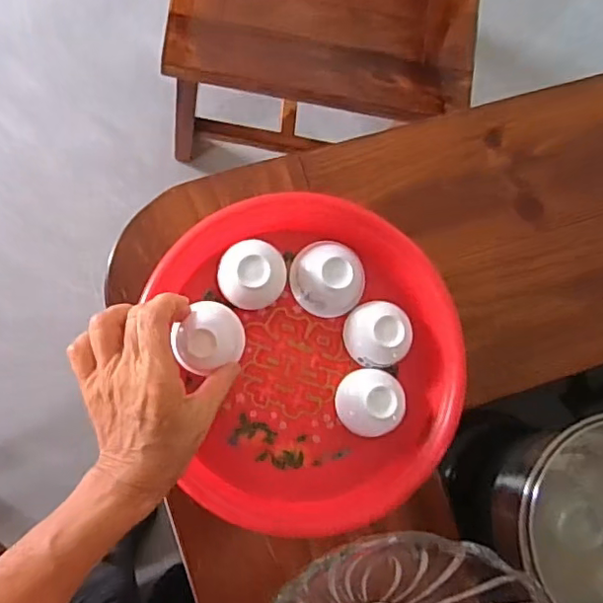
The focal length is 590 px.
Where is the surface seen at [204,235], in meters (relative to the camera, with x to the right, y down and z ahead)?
(-0.078, -0.050, 0.453)

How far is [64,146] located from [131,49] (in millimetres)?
243

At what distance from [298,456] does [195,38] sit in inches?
26.50

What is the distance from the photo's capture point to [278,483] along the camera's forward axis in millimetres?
450

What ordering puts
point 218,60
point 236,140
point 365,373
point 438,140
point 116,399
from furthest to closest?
1. point 236,140
2. point 218,60
3. point 438,140
4. point 365,373
5. point 116,399

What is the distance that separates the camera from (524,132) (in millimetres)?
560

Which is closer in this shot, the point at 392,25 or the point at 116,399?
the point at 116,399

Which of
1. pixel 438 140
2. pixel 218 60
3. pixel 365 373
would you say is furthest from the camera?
pixel 218 60

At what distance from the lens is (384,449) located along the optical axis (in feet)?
1.549

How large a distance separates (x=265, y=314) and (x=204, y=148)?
0.763 m

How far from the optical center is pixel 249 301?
1.452 ft

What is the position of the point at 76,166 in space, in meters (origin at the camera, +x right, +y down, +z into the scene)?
(-0.462, -0.270, 1.161)

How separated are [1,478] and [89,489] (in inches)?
32.87

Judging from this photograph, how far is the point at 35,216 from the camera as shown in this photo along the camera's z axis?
1.136 m

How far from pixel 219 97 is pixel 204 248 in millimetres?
896

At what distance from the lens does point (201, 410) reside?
1.226ft

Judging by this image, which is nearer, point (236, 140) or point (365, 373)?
point (365, 373)

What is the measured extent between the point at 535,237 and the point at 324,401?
0.784 feet

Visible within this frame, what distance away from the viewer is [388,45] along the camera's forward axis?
0.953m

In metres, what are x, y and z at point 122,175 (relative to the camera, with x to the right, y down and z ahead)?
(-0.363, -0.248, 1.156)

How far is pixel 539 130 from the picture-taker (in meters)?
0.564

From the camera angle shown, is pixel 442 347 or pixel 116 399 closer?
pixel 116 399

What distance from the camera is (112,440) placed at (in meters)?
0.350
